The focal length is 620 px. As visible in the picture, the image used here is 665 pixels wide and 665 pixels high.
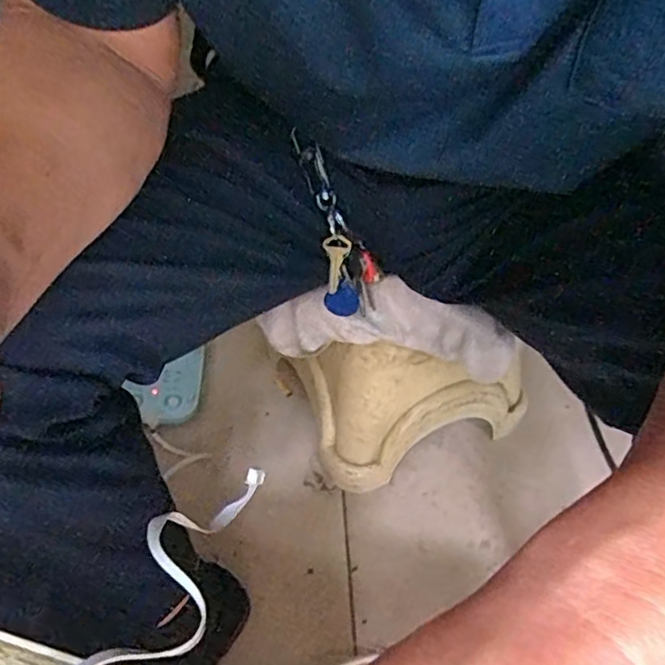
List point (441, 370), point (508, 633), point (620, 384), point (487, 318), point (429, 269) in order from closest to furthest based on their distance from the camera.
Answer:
1. point (508, 633)
2. point (620, 384)
3. point (429, 269)
4. point (487, 318)
5. point (441, 370)

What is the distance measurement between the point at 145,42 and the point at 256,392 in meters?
0.590

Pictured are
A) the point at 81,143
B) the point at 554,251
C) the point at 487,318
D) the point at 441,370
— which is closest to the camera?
the point at 81,143

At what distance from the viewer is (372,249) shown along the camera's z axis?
52.4cm

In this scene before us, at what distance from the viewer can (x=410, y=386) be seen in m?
0.689

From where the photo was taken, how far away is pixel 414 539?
0.747m

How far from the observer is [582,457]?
83.5 cm

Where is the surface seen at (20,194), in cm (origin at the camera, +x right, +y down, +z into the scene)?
(-12.2, -5.4, 24.2)

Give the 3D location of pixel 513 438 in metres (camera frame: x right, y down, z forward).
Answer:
(0.248, 0.145, 0.844)

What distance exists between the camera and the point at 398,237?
512mm

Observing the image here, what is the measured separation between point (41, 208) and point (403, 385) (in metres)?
0.490

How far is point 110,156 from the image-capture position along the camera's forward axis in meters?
0.302

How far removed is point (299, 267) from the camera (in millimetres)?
480

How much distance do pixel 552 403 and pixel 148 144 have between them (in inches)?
28.27

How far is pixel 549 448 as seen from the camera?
84.4 centimetres

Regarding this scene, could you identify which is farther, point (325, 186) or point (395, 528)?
point (395, 528)

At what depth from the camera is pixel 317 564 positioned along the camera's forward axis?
2.361ft

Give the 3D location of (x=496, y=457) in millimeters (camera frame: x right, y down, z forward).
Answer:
(220, 167, 827)

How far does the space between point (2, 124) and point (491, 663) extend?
0.275m

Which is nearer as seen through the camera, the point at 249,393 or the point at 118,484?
the point at 118,484

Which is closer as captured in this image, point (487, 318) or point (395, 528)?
point (487, 318)

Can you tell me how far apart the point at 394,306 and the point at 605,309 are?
0.216 meters

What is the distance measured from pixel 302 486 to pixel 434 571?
189mm
